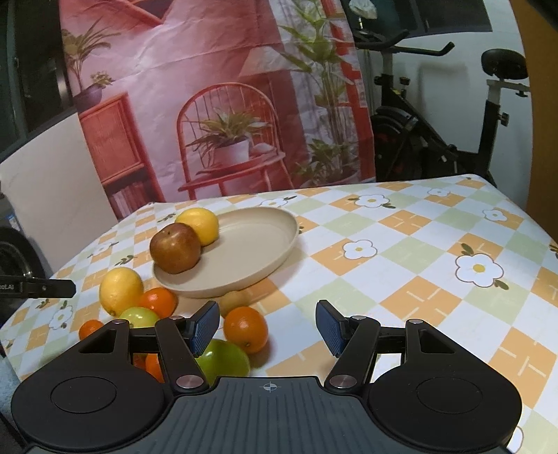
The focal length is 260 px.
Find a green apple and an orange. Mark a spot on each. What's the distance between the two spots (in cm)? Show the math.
Green apple: at (225, 360), depth ≈ 15.3 cm
Orange: at (246, 328), depth ≈ 18.5 cm
Difference across the image ≈ 1.6 cm
Depth difference = 18.5 - 15.3 = 3.2 cm
Distance = √(difference across the image² + depth difference²) = √(1.6² + 3.2²) = 3.6 cm
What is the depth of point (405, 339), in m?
0.079
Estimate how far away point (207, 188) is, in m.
1.003
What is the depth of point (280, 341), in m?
0.204
